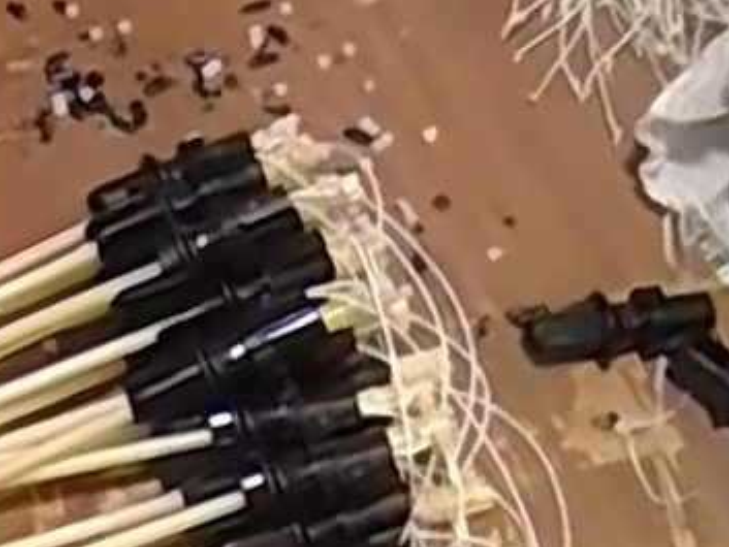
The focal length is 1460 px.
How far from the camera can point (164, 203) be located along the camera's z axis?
51.6cm

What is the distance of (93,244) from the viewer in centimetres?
51.8

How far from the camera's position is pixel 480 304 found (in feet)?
1.795

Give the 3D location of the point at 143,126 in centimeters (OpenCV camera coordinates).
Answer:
(-9.2, -6.0, 60.4)

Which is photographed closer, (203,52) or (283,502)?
(283,502)

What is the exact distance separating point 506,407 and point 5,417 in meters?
0.174

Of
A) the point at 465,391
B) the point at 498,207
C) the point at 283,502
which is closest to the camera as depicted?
the point at 283,502

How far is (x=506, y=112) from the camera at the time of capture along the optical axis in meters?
0.605

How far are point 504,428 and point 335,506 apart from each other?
79 millimetres

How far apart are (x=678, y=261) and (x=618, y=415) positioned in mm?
73

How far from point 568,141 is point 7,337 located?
23.7 centimetres

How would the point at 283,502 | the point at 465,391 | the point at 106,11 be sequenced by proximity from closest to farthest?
the point at 283,502 < the point at 465,391 < the point at 106,11

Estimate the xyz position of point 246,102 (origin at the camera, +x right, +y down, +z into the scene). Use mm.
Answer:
(-49, -71, 611)

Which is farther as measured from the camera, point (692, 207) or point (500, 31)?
point (500, 31)

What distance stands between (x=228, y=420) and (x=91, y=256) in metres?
0.088

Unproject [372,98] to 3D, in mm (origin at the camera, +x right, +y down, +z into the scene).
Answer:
(3, -72, 608)

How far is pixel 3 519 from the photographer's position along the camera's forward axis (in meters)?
0.481

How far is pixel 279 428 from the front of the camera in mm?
457

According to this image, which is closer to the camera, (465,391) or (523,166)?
(465,391)

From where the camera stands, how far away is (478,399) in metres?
0.514

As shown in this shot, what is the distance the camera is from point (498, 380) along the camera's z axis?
1.714 ft

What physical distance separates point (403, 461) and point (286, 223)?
3.51 inches

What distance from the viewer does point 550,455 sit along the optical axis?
0.503m
